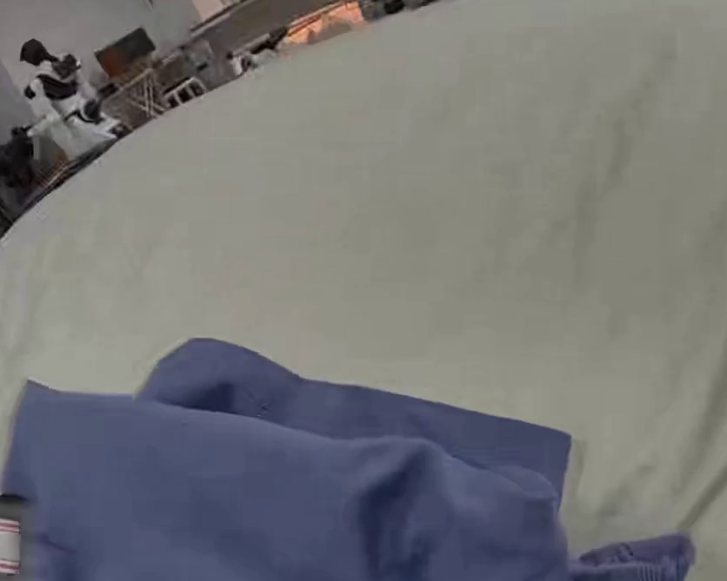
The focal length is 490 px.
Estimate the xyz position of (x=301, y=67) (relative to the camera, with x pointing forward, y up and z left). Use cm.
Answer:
(74.5, 35.5, 10.4)

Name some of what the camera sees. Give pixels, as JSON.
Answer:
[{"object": "short-sleeved shirt", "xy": [254, 558]}]

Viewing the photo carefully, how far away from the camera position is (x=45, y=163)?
4.290 m

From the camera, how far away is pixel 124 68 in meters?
4.801

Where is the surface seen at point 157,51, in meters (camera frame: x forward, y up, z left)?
(5.538, 3.061, 2.567)

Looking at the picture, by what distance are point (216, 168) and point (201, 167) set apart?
4.6 centimetres

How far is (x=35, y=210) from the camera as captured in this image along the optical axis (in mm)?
1045

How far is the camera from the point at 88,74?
4.728 meters

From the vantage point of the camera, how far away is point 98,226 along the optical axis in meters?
0.538

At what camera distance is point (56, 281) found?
18.31 inches

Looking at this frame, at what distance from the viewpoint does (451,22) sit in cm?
61.5

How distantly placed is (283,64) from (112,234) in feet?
1.805

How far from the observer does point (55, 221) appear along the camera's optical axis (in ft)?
2.492
